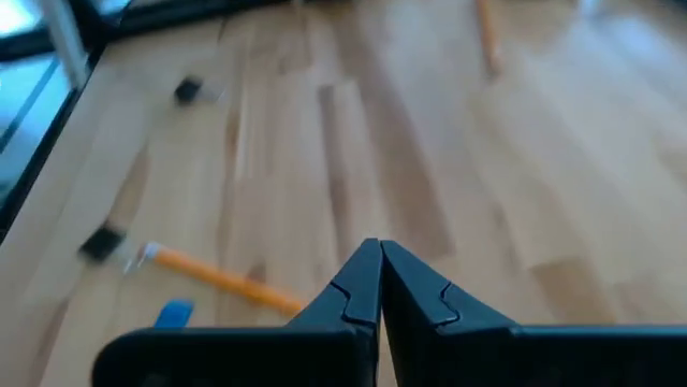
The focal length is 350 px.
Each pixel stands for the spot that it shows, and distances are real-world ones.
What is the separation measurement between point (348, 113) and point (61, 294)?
29.2 centimetres

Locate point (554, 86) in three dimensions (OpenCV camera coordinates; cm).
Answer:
(19.5, -10.3, 33.1)

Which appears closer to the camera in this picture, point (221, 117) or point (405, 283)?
point (405, 283)

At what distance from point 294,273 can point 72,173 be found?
284mm

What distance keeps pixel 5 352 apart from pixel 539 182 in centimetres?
42.1

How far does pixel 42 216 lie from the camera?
0.33m

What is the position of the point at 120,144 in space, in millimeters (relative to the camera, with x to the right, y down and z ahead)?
(-252, -54, 378)

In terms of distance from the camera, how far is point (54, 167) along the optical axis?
373mm

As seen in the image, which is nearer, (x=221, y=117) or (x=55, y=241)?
(x=55, y=241)

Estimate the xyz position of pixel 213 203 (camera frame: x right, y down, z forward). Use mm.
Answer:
(-122, 9, 310)

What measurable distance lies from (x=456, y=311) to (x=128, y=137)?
0.43 metres

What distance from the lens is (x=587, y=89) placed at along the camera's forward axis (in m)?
0.32

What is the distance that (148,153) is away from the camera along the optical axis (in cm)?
36.3

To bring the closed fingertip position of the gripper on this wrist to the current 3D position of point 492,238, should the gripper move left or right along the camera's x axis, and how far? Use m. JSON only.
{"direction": "right", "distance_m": 0.092}

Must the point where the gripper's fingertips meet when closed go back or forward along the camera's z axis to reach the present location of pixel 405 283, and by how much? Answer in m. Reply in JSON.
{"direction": "back", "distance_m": 0.033}

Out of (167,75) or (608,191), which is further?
(167,75)

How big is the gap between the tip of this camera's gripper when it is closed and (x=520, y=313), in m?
0.16

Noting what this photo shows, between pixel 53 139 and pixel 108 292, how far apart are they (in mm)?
250

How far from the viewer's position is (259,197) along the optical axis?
307mm

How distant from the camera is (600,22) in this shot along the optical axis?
377mm

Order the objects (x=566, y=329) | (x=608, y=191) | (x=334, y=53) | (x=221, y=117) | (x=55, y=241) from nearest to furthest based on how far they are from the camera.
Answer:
(x=566, y=329)
(x=608, y=191)
(x=55, y=241)
(x=221, y=117)
(x=334, y=53)

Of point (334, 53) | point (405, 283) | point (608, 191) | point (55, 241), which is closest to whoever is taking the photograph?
point (405, 283)

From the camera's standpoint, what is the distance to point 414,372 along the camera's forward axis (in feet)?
0.23

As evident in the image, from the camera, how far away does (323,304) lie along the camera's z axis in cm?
6.5

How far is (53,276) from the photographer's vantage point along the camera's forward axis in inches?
11.40

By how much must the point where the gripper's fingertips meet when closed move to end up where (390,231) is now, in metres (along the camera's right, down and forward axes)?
(0.020, 0.010, 0.157)

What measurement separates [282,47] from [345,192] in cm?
25.0
